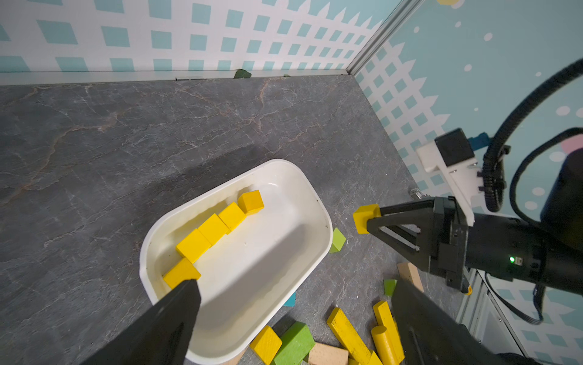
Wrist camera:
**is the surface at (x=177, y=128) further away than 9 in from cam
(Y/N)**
Y.

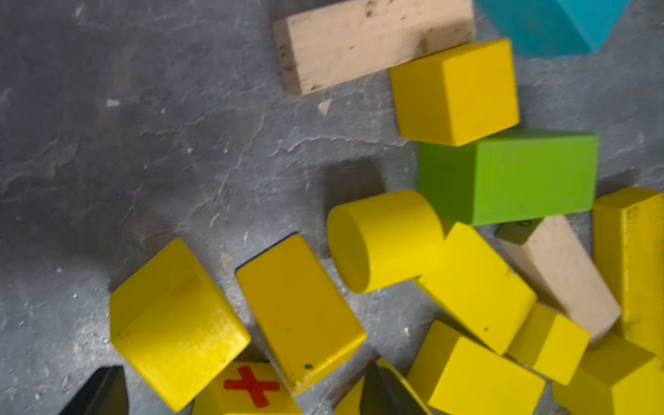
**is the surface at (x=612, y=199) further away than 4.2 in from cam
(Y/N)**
Y.

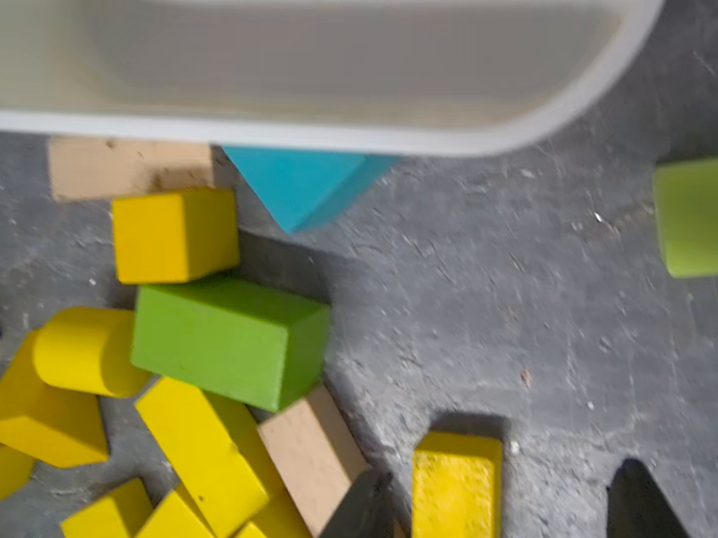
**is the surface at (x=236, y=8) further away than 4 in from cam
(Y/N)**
Y.

